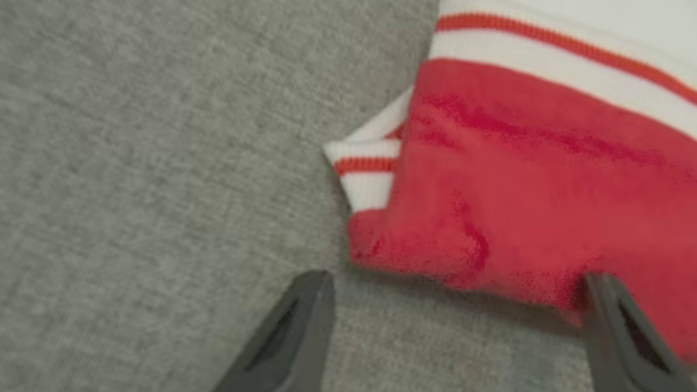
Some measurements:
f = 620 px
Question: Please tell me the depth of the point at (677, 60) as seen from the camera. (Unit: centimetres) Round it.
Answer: 13 centimetres.

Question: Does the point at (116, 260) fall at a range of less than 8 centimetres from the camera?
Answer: no

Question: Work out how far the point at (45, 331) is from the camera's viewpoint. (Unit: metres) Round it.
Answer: Approximately 0.09 metres.

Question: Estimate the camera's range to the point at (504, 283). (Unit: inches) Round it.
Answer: I'd estimate 4 inches.

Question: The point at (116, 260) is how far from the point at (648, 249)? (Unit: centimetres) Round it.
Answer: Approximately 9 centimetres.

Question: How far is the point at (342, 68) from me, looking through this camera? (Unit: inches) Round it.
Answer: Estimated at 5 inches.

